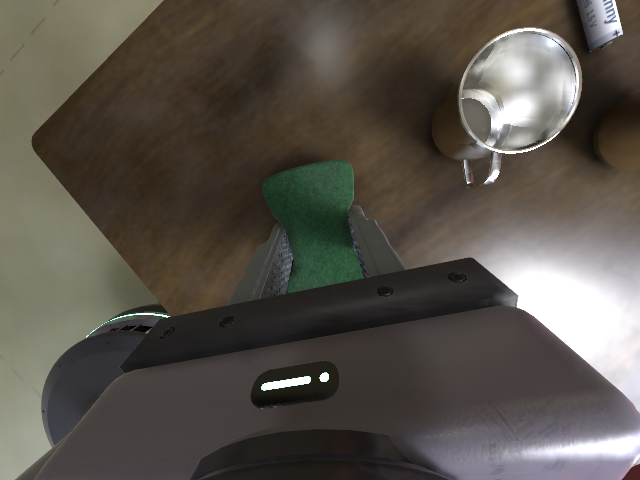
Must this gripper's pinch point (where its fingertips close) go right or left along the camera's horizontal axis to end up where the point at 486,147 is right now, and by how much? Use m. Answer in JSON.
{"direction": "right", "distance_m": 0.092}

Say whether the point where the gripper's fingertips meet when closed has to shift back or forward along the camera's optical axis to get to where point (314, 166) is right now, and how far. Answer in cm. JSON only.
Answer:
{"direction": "back", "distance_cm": 3.0}

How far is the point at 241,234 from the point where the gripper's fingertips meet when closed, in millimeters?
70

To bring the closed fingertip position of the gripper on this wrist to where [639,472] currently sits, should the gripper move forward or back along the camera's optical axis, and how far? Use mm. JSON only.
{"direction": "forward", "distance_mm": 130}

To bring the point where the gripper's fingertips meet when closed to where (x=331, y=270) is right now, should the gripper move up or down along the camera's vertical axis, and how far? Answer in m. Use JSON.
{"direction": "down", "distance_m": 0.032}

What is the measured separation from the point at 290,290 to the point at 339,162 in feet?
0.322

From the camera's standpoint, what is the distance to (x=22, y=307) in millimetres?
733

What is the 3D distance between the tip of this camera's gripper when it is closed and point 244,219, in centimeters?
6.6

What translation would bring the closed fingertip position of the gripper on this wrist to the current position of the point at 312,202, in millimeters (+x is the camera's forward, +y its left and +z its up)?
(-27, 5, 16)

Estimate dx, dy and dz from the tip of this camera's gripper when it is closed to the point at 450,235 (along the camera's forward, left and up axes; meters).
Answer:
(0.002, -0.108, -0.007)

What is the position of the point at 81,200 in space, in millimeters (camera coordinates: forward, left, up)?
(204, 214, 35)

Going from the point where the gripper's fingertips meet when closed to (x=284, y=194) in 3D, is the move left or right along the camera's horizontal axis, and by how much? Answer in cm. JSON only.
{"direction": "left", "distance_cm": 2.5}

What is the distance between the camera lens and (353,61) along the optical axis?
0.173 meters

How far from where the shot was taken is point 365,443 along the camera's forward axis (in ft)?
0.115

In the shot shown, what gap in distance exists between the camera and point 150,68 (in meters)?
0.183

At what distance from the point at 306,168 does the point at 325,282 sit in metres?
0.082

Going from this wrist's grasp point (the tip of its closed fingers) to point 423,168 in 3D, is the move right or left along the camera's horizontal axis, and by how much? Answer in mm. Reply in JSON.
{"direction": "right", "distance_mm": 83}

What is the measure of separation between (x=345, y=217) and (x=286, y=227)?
43 mm

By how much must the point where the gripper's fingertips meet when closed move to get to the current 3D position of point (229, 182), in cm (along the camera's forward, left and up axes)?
(0.7, 7.6, 3.8)

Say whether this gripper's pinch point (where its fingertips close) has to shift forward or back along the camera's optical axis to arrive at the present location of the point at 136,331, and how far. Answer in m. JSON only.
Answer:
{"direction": "forward", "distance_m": 0.246}
